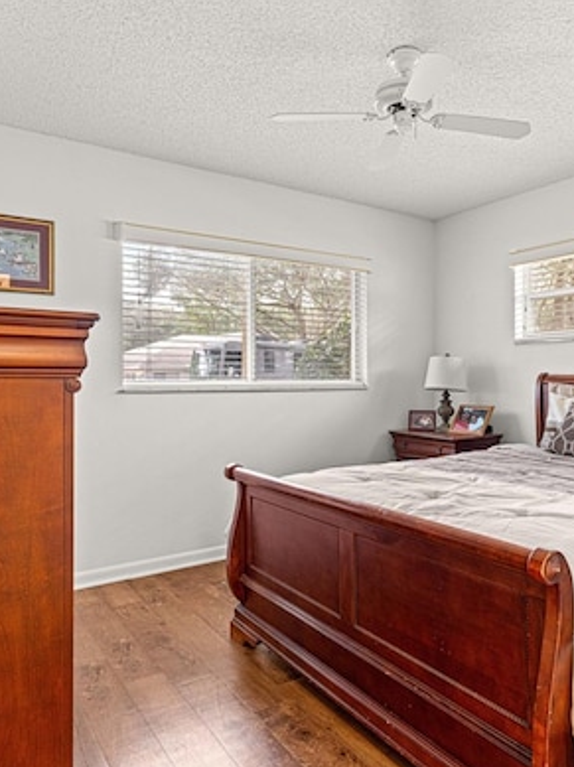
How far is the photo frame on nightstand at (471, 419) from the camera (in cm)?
456.2
